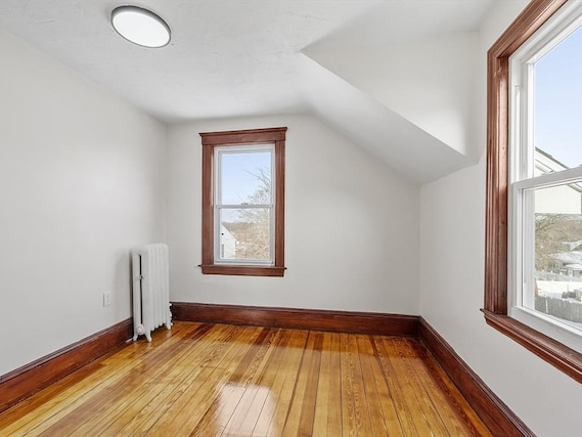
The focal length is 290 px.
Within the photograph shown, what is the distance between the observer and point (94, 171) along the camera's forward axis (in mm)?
2386

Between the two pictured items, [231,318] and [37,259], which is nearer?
[37,259]

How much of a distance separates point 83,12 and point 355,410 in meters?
2.76

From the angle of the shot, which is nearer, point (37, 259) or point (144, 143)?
point (37, 259)

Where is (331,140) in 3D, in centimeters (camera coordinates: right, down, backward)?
(42, -81, -309)

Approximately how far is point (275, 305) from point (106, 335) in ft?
5.20

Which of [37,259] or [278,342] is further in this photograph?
[278,342]

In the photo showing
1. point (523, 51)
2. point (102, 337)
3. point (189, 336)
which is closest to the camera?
point (523, 51)

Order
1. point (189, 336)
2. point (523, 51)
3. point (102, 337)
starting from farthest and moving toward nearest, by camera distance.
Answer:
point (189, 336) > point (102, 337) > point (523, 51)

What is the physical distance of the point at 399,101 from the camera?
1.91 m

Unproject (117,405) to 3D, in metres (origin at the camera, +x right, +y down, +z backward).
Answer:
(-1.06, 1.14, -1.76)

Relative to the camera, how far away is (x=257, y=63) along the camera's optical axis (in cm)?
214

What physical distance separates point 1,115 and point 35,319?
1.31 meters

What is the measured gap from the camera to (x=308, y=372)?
7.21 ft

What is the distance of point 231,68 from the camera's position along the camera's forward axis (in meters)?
2.19

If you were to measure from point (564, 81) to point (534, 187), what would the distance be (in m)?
0.44

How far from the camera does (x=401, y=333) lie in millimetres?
2941

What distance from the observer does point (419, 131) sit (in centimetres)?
192

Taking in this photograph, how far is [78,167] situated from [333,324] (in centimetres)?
270

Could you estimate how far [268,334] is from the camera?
295cm

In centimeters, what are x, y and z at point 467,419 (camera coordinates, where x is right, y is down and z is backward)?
(99, 113, -168)

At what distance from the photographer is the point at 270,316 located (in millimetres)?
3154

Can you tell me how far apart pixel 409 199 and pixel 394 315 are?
118 centimetres
